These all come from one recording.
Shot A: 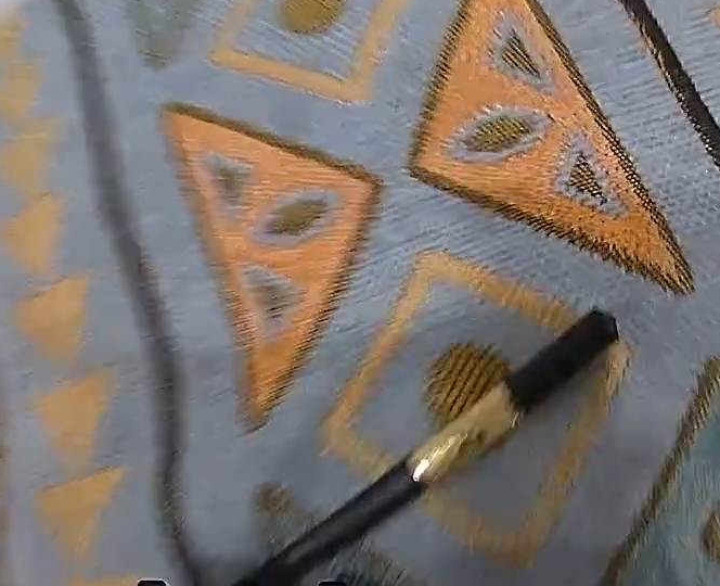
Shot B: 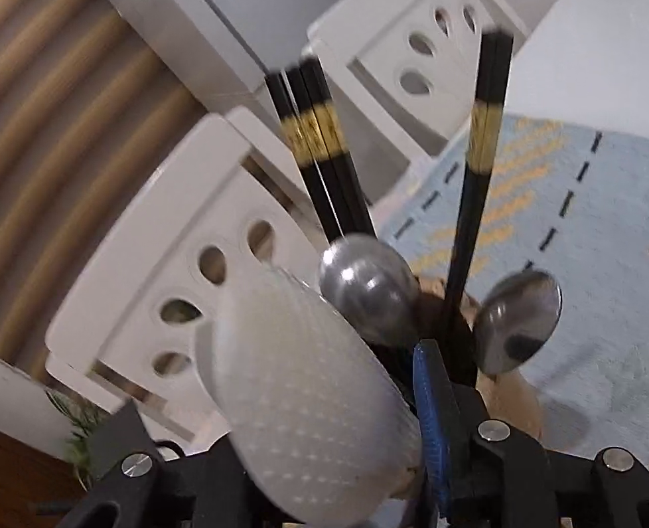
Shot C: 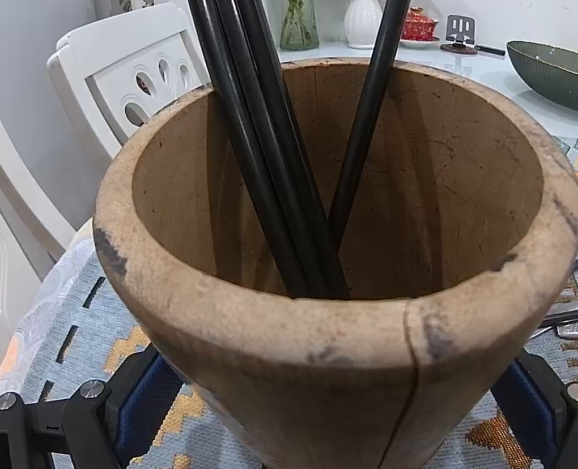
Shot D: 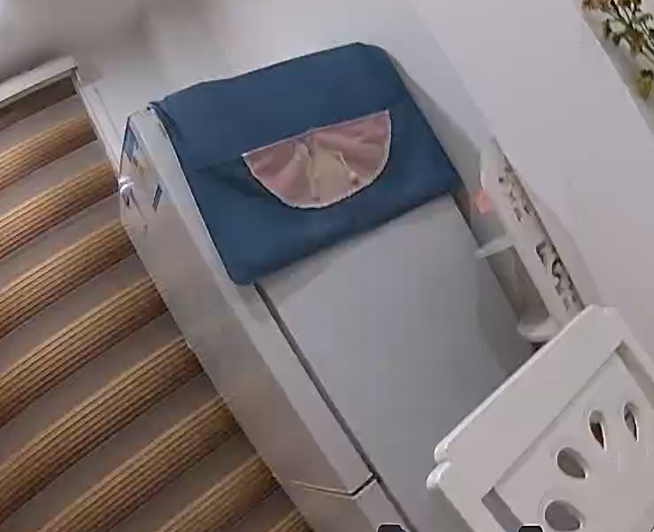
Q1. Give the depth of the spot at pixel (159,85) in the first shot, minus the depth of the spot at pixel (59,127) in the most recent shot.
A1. -146.8 cm

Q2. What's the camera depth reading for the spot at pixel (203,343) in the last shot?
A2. 128.8 cm

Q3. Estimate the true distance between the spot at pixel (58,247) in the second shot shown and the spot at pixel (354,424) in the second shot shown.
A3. 157.4 cm

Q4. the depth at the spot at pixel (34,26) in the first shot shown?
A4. 20.4 cm

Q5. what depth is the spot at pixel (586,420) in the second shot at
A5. 19.7 cm

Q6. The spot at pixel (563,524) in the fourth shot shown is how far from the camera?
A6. 49.9 cm

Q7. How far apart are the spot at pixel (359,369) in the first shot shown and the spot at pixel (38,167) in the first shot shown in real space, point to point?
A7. 12.3 cm

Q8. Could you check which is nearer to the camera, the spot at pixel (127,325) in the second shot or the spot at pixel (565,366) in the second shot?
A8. the spot at pixel (565,366) in the second shot

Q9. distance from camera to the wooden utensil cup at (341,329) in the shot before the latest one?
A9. 3.7 cm

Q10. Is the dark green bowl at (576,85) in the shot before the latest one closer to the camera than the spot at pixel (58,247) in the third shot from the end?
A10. yes

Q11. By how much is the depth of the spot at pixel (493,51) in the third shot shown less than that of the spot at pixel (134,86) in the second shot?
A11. 55.9 cm

